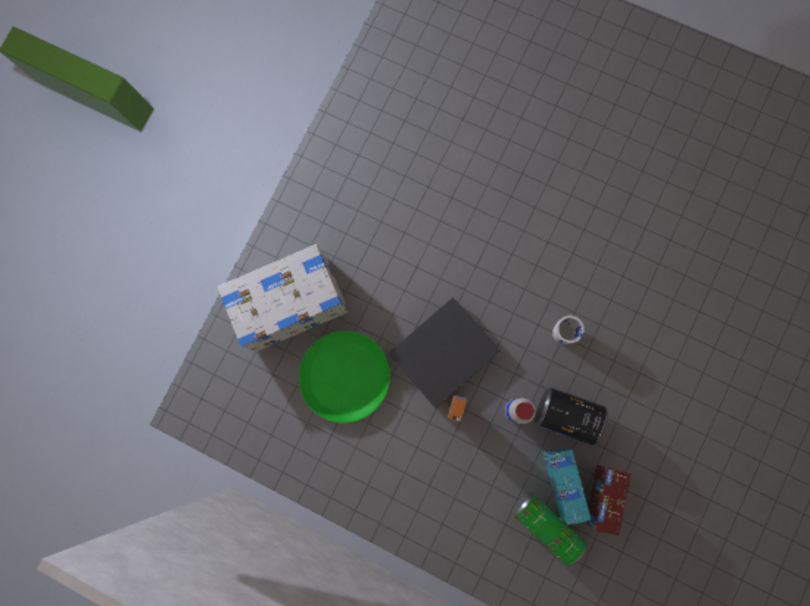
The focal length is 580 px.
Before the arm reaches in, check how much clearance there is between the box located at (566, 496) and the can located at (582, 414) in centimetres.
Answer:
1.9 centimeters
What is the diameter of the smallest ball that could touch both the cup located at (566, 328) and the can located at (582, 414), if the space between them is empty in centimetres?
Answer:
8.5 centimeters
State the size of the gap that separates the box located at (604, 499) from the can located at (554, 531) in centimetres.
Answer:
2.6 centimeters
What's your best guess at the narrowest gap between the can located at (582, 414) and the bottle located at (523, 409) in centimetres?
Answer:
1.2 centimeters
